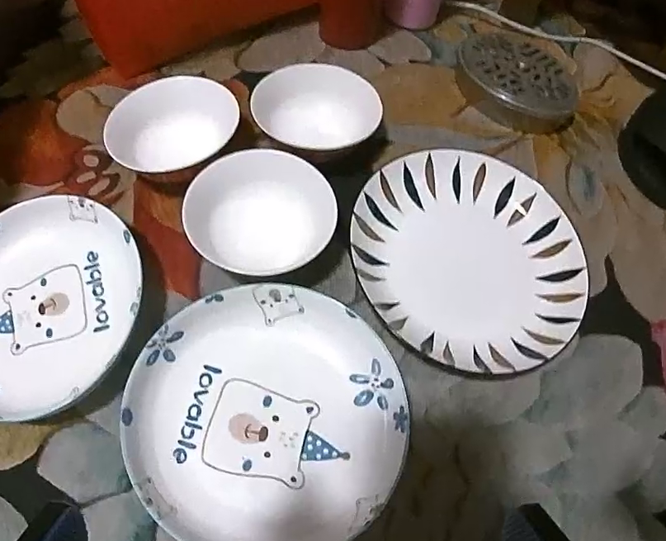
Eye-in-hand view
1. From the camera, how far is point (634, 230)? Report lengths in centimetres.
The depth is 45.4 cm.
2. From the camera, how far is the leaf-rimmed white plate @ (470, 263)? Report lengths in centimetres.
The depth is 40.7 cm.
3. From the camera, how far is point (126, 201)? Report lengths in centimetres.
The depth is 41.4 cm.
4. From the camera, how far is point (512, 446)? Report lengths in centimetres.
The depth is 34.3 cm.
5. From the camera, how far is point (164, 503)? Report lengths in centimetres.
The depth is 28.4 cm.
